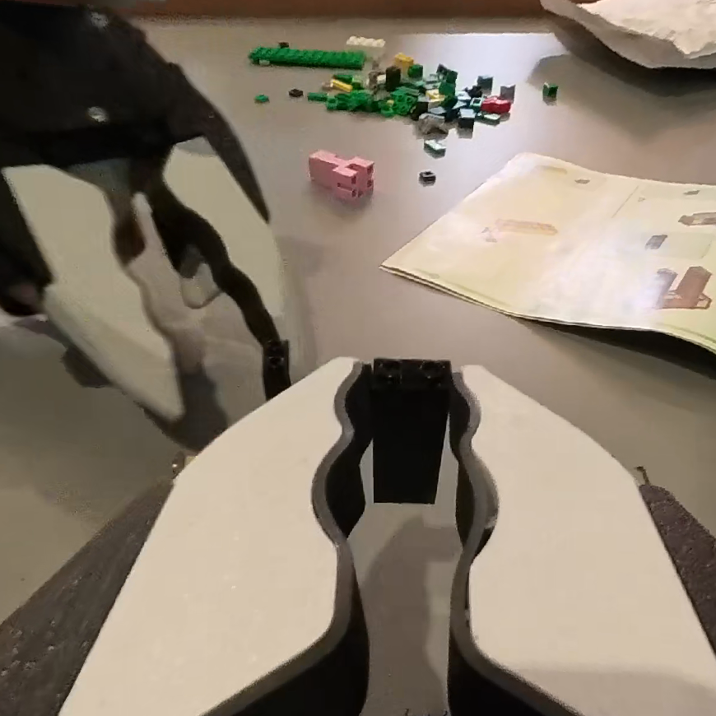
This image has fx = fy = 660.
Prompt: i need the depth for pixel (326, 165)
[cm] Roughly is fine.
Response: 41 centimeters

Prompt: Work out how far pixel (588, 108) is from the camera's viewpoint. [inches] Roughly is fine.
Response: 21 inches

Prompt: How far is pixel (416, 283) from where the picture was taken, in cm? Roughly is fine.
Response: 34 centimeters

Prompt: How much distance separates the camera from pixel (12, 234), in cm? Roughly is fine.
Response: 22 centimeters

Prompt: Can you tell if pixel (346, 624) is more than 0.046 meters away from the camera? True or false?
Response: true

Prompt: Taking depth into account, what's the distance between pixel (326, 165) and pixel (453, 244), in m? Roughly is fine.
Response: 0.10 meters

